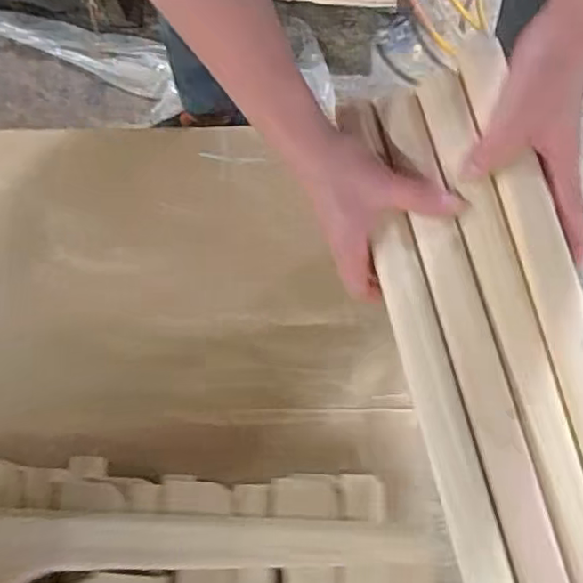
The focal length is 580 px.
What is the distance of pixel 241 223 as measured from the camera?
31.65 inches

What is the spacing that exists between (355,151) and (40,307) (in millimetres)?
550

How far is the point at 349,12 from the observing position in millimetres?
1059

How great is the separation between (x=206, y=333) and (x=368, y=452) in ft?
0.84

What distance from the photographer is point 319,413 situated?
721 millimetres

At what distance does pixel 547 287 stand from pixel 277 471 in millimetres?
433

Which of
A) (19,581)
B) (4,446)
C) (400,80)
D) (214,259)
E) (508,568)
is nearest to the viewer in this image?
(508,568)

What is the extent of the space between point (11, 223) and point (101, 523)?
45.3 centimetres

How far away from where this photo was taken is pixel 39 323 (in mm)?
780

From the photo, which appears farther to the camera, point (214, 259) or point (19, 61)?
point (19, 61)

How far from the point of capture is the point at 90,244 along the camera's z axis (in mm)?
811

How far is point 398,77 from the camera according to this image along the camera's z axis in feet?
3.39

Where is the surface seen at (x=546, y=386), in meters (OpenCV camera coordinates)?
(0.169, 0.063, 0.372)

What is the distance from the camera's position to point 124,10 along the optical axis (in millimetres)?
1022

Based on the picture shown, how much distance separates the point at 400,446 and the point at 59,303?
18.78 inches

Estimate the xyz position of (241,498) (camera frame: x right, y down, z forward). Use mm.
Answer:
(-49, 206, 575)

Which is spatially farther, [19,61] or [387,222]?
[19,61]

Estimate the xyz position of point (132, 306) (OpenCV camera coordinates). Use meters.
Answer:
(-0.207, 0.021, 0.783)

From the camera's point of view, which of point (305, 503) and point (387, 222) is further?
point (305, 503)

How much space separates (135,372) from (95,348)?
6.3cm

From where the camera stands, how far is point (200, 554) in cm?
54.4

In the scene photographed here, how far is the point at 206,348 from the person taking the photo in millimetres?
758

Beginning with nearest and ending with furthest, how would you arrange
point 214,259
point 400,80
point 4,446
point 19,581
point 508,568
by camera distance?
point 508,568
point 19,581
point 4,446
point 214,259
point 400,80
